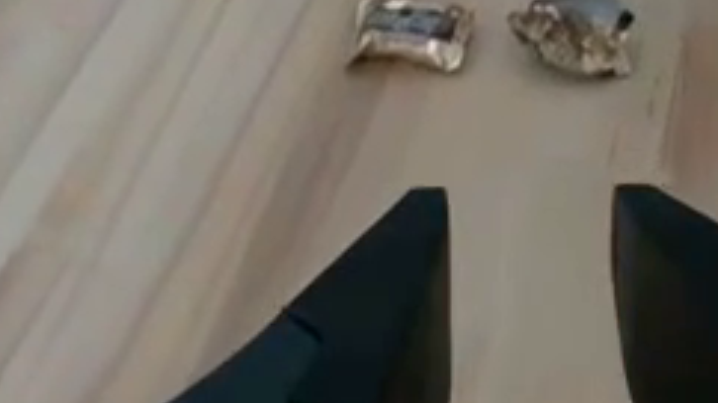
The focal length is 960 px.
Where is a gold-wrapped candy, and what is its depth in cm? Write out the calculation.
Pixel: (574, 25)
Edge pixels: (514, 32), (630, 32)
Span in the image = 630 - 514 = 116 px
Real span ≈ 4.2 cm
Depth = focal length * real span / span in the image = 960 * 4.2 / 116 = 34.8 cm
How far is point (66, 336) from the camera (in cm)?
32.0
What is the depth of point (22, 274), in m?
0.343
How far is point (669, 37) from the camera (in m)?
0.362
